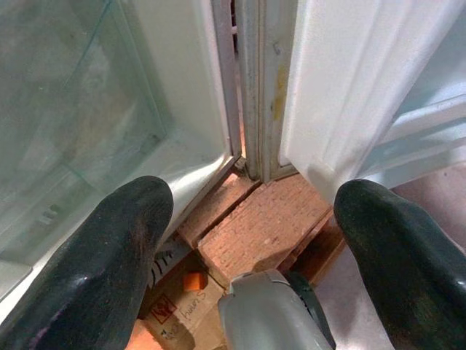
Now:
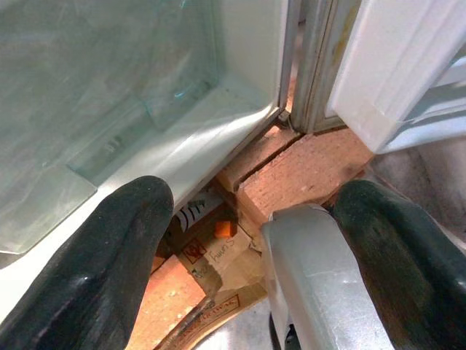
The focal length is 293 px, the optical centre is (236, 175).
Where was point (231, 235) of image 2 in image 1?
[201, 287]
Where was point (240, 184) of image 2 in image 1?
[199, 242]
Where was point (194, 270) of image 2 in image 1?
[163, 332]
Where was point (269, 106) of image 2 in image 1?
[222, 156]
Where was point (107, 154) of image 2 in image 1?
[43, 227]
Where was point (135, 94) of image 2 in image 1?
[68, 161]
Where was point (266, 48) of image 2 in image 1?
[208, 101]
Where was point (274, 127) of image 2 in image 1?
[232, 175]
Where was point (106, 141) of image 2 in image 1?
[40, 213]
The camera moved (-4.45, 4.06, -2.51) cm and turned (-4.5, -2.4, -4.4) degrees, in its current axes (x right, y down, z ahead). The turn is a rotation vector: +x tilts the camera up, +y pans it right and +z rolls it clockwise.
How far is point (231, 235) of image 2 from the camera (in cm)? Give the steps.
Same point in image 1: (201, 287)
Lens distortion: small
Without the rotation = (201, 287) rotated by (4.5, 2.4, 4.4) degrees = (207, 258)
Shift in x = 207 - 231 = -24 px
Pixels from centre = 207 - 236 = -29 px
Depth = (focal length * move right - pixels from centre * move ahead) / shift = (293 * (-4.45) - (-29) * (-2.51)) / (-24) = (-1303.85 - 72.79) / (-24) = -1376.64 / (-24) = 57.4 cm
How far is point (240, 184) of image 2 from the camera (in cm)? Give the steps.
Same point in image 1: (199, 242)
Lens distortion: small
Without the rotation = (199, 242) rotated by (4.5, 2.4, 4.4) degrees = (208, 215)
Shift in x = 208 - 240 = -32 px
Pixels from centre = 208 - 236 = -28 px
Depth = (focal length * move right - pixels from centre * move ahead) / shift = (293 * (-4.45) - (-28) * (-2.51)) / (-32) = (-1303.85 - 70.28) / (-32) = -1374.13 / (-32) = 42.9 cm
